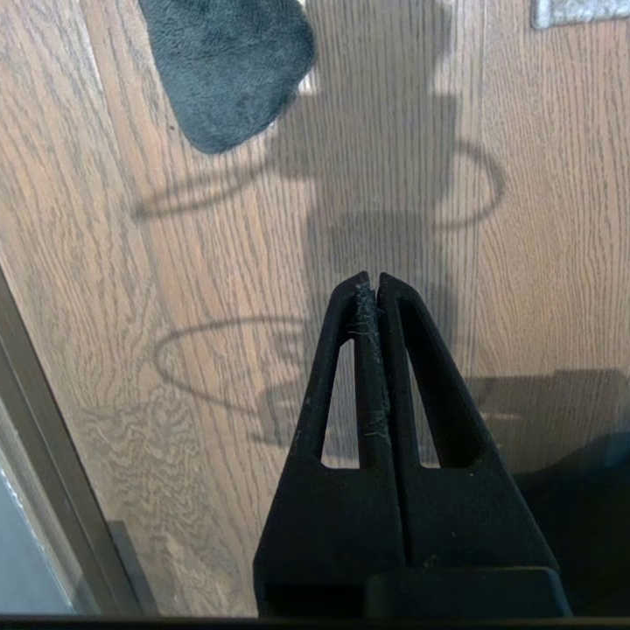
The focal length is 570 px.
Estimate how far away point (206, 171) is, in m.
0.41
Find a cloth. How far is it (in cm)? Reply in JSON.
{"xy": [227, 65], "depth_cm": 34.0}
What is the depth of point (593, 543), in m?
0.41
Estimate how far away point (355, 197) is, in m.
0.42
